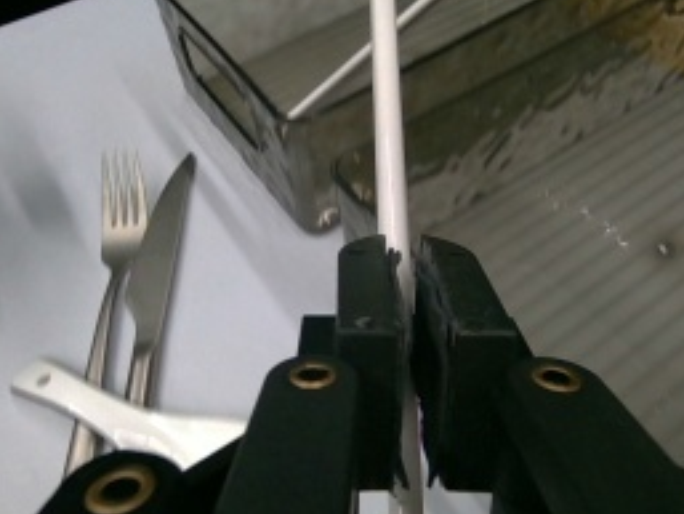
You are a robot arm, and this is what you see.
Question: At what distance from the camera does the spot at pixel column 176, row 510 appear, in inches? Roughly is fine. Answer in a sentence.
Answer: In this image, the depth of the spot at pixel column 176, row 510 is roughly 2 inches.

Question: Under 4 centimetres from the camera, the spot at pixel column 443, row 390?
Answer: no

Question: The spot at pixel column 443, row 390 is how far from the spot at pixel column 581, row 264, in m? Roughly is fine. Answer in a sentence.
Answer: The direct distance between the spot at pixel column 581, row 264 and the spot at pixel column 443, row 390 works out to 0.21 metres.

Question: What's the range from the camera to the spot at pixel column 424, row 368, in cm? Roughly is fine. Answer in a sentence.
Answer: The depth of the spot at pixel column 424, row 368 is 9 centimetres.

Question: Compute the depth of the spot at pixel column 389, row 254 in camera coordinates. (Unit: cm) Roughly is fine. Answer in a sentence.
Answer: The z-distance from the camera to the spot at pixel column 389, row 254 is 10 centimetres.

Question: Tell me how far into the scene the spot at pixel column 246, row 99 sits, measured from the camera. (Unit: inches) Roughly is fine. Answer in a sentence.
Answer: The camera sees the spot at pixel column 246, row 99 at a depth of 10 inches.

